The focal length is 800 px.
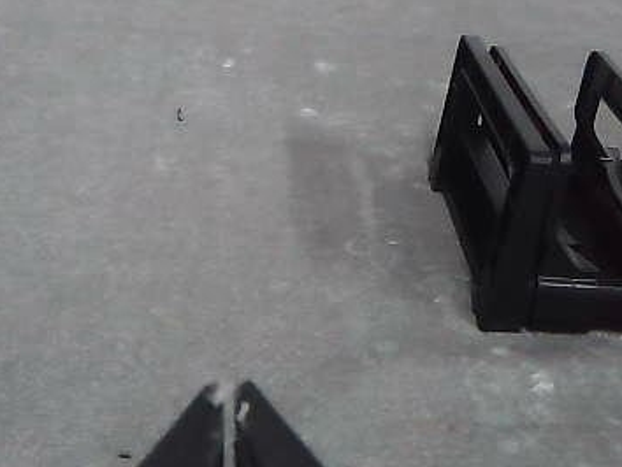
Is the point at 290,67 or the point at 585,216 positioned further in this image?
the point at 290,67

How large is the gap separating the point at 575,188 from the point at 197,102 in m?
0.216

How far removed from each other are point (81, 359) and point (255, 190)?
0.462ft

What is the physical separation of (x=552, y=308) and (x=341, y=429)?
0.104 meters

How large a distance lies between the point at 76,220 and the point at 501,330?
19.1cm

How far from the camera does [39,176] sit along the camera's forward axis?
388 mm

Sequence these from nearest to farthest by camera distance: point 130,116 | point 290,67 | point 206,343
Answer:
1. point 206,343
2. point 130,116
3. point 290,67

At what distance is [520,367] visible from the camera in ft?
1.015

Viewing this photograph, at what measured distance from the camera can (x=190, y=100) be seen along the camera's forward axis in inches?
18.74

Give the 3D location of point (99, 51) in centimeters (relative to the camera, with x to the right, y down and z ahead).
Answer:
(-14.3, -12.3, 52.7)

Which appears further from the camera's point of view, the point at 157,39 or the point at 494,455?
the point at 157,39

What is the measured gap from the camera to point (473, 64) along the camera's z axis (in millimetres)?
363

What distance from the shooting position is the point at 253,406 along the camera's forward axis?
11.1 cm

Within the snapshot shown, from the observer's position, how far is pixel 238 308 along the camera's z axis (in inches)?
12.56

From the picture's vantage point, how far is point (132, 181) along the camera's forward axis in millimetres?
393

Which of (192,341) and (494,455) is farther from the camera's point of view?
(192,341)

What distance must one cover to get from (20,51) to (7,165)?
15.6 centimetres

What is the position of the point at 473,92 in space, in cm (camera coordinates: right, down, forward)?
(7.2, -6.3, 36.4)

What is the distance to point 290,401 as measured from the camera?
0.281 metres

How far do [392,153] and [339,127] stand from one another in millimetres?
39

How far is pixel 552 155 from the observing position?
0.286 meters

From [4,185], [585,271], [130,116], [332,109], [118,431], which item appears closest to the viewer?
[118,431]

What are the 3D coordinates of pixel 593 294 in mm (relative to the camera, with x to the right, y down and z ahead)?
(108, 23, 322)
